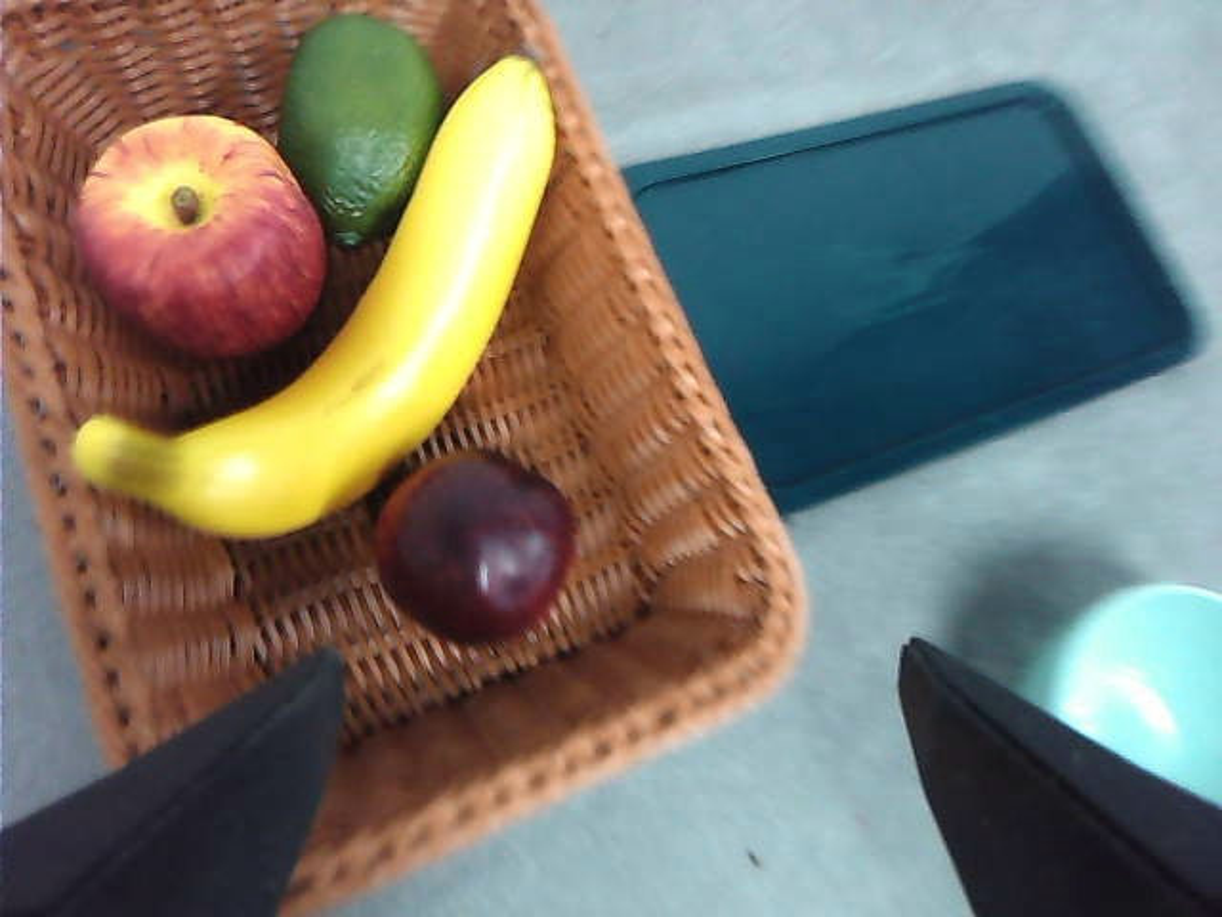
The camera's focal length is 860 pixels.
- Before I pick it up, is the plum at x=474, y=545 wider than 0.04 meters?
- yes
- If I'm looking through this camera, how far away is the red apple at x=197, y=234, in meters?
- About 0.252 meters.
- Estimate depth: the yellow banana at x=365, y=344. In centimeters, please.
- Looks like 28.0 centimeters.
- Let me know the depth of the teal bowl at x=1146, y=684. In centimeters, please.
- It's roughly 35.9 centimeters from the lens.
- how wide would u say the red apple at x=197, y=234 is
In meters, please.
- Around 0.064 meters across.
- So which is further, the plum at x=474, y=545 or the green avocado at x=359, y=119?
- I think the green avocado.
